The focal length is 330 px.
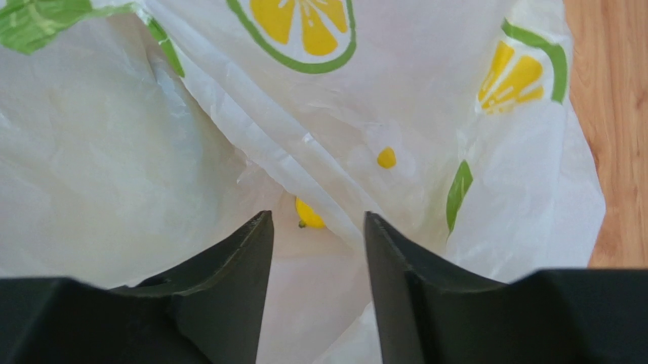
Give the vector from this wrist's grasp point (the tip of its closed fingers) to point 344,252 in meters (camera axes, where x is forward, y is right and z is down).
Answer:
(0.163, 0.024, 0.051)

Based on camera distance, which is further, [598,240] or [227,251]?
[598,240]

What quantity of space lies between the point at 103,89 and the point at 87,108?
1.9 cm

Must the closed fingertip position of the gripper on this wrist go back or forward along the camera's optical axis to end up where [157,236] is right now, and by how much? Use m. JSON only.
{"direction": "forward", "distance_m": 0.116}

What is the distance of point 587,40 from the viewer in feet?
0.967

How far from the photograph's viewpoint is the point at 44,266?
24.7 centimetres

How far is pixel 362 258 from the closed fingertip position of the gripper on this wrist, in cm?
18.1

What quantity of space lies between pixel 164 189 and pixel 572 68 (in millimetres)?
377

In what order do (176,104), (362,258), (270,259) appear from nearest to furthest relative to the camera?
(270,259) → (176,104) → (362,258)

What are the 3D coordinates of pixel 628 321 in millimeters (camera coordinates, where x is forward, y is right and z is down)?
(31, 29, 13)

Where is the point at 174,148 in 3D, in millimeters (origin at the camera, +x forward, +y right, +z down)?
(251, -112, -25)

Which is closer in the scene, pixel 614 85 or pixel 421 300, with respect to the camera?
pixel 421 300

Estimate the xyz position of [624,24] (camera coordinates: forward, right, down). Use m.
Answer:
(0.297, 0.278, -0.143)

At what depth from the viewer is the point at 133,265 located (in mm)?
265

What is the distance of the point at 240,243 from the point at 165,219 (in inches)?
7.37

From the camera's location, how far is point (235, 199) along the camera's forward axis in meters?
0.281

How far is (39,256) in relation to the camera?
9.69 inches

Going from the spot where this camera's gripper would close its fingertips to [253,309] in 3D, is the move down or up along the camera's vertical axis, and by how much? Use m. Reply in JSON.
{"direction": "down", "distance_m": 0.025}

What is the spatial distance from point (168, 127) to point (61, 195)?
0.098m

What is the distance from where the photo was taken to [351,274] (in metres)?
0.321

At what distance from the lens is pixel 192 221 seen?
10.61 inches

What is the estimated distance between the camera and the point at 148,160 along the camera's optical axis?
250 mm

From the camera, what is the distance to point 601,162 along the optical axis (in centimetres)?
33.7

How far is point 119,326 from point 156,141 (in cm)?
23.2

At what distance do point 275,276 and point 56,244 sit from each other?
17.7 cm

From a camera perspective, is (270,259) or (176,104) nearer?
(270,259)

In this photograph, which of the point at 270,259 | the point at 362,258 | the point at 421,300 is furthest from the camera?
the point at 362,258
